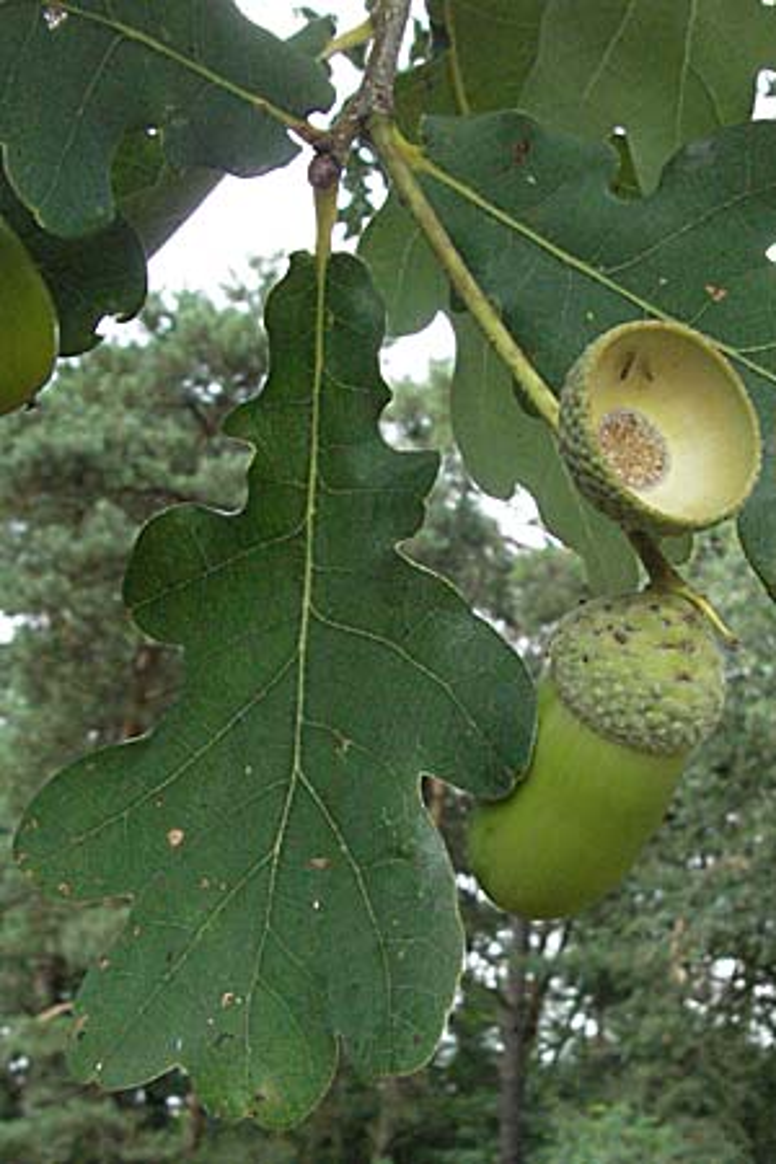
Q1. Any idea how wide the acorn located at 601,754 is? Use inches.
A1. approx. 0.5 in

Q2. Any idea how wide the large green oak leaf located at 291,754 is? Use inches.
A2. approx. 1.8 in

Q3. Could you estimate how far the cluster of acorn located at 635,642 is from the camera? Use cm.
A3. approx. 24.9 cm

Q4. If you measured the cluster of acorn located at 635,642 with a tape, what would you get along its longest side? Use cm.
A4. approx. 5.4 cm

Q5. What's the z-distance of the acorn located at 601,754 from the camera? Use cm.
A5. approx. 25.4 cm

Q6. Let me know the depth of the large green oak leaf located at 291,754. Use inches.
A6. approx. 11.3 in

